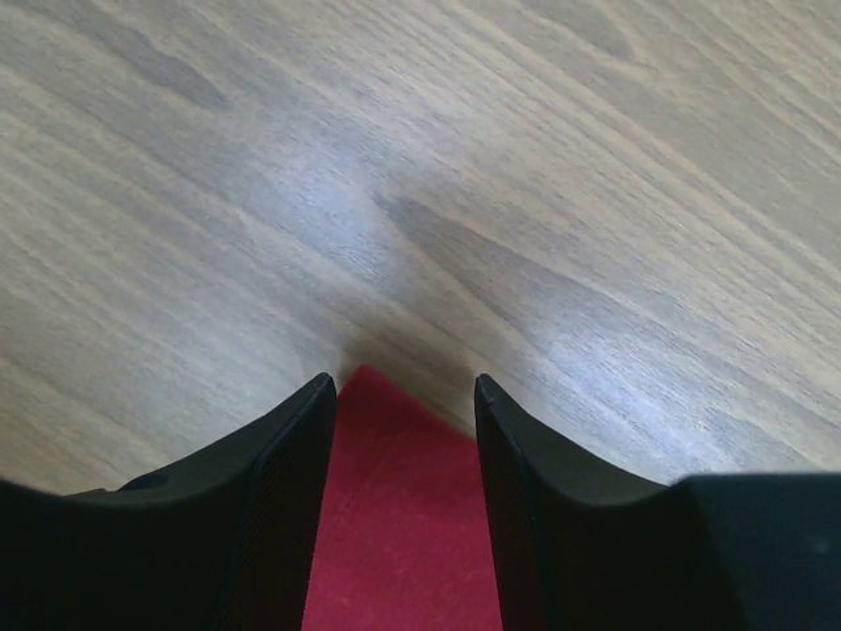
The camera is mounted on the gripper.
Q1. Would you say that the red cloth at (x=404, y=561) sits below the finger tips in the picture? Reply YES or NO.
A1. YES

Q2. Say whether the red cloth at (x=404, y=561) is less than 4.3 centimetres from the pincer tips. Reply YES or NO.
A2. NO

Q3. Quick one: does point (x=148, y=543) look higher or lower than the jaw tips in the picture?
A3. lower

